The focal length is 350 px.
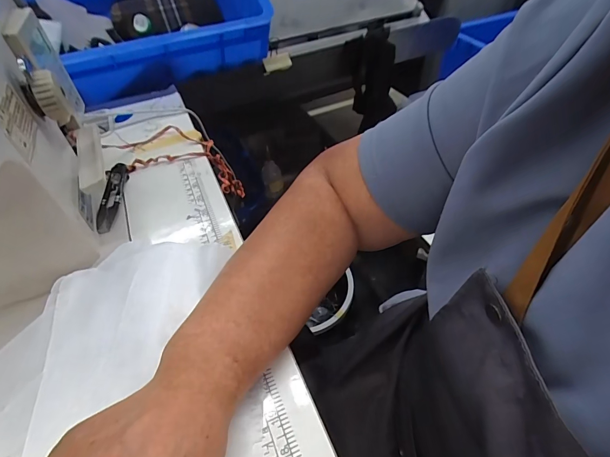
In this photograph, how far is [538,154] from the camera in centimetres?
20.0

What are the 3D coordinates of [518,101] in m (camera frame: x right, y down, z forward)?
(0.116, -0.069, 0.192)

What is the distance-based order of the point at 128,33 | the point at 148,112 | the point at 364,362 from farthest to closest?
the point at 128,33 > the point at 148,112 > the point at 364,362

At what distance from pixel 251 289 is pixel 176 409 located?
9.1 cm

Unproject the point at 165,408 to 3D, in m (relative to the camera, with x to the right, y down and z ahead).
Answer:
(-0.083, 0.108, 0.211)

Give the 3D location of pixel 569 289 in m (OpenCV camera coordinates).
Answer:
(0.145, 0.034, 0.194)

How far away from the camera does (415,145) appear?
271mm

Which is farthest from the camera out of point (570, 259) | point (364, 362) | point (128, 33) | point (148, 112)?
point (128, 33)

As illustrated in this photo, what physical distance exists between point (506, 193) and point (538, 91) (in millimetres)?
60

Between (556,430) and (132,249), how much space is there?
1.155ft

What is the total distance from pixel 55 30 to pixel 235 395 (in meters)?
0.66

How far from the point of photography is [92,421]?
0.21 metres

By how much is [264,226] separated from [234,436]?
16.2 centimetres

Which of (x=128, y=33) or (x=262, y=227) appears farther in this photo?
(x=128, y=33)

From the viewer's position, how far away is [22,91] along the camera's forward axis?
11.84 inches

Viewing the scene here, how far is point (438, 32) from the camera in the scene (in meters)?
0.84

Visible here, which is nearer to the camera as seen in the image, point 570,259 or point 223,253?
point 570,259

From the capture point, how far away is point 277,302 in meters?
0.27

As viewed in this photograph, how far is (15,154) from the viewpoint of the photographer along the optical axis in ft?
0.84

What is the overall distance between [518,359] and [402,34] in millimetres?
700

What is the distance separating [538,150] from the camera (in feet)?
0.65

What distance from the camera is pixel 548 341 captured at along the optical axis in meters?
0.20

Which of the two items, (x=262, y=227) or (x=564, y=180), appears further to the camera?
(x=262, y=227)
